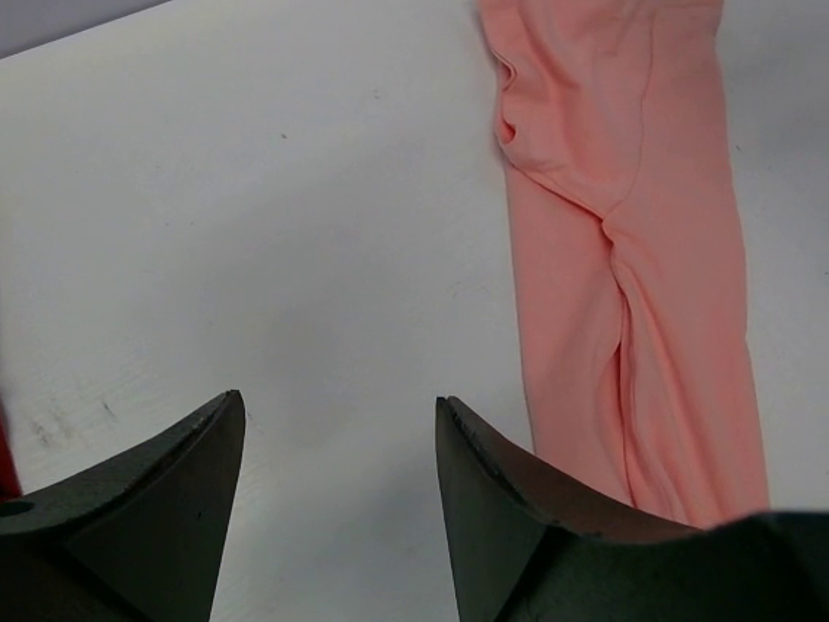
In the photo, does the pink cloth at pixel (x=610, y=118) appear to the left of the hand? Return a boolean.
false
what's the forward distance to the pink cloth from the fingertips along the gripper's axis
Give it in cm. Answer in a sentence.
For the fingertips to be even with the pink cloth, the arm must advance 35.5 centimetres.
